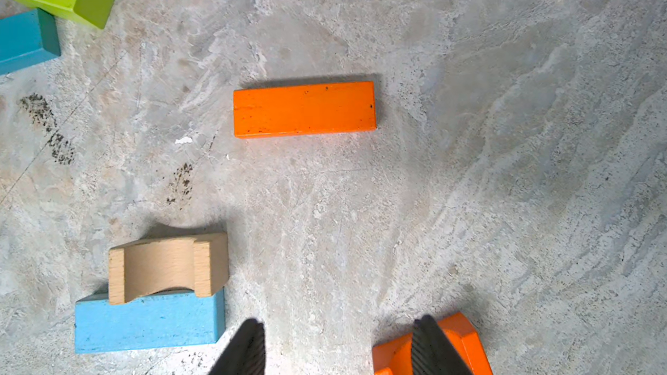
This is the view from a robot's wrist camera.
Q1. Which direction, right or left, would the orange bar at (312, 109) need to go to end up on the other side of the blue bar at (13, 43) as seen by the camera?
A1. left

Q2. From the camera's view, is it untrue that the orange bar at (312, 109) is not to the right of the blue bar at (13, 43)?
A2. yes

Q3. If a horizontal line sweeps up the photo from its bottom edge, which would it touch first, the blue bar at (13, 43) or the orange bar at (312, 109)?
A3. the orange bar

Q4. If the picture loses rows of pixels from its bottom, does the orange bar at (312, 109) outlast the blue bar at (13, 43)?
A4. no

